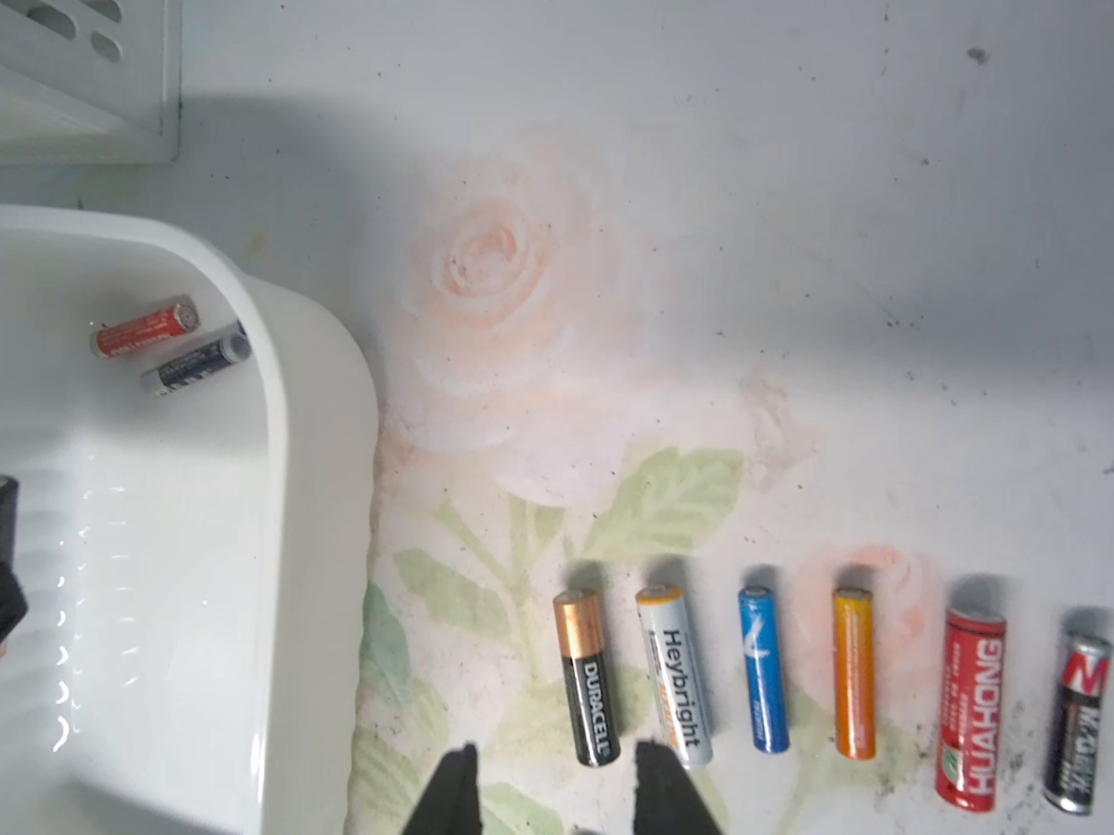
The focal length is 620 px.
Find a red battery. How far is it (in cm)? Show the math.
Position in the image: (976, 631)
Edge pixels: (965, 809), (977, 613)
Apparent size = √((977 - 965)² + (809 - 613)²) = 196 px
Real size ≈ 4.9 cm
Distance = focal length · real size / apparent size = 620 · 4.9 / 196 = 15.5 cm
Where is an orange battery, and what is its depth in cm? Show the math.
Position in the image: (854, 609)
Edge pixels: (852, 587), (856, 759)
Apparent size = √((856 - 852)² + (759 - 587)²) = 172 px
Real size ≈ 4.5 cm
Distance = focal length · real size / apparent size = 620 · 4.5 / 172 = 16.2 cm
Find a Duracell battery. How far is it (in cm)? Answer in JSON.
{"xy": [578, 604], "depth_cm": 18.7}
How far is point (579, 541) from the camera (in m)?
0.198
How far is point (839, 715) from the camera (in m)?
0.174
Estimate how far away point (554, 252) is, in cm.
19.6
